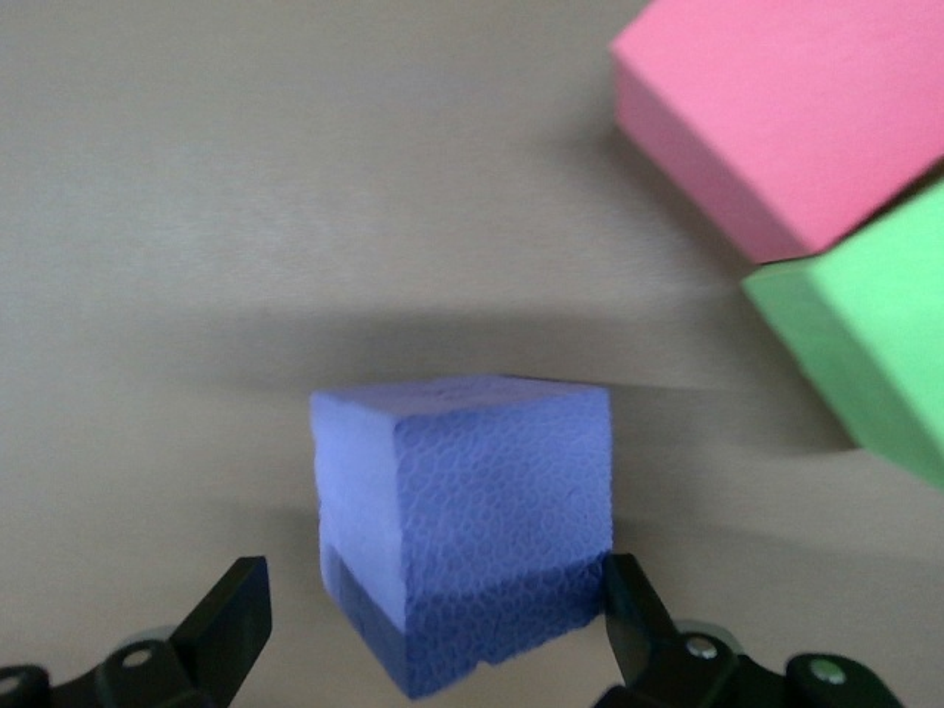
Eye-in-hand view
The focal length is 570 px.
- Which direction in the image, down or up, should the pink block at (x=791, y=111) be moved toward the green cube at (x=857, y=310)?
(a) down
(b) up
- (a)
- Give the sideways direction in the photo in which the pink block at (x=791, y=111) must be moved to align with the gripper.
(a) right
(b) left
- (b)
- Moving the gripper left: does that take it toward the green cube at (x=857, y=310)?
(a) No
(b) Yes
- (a)
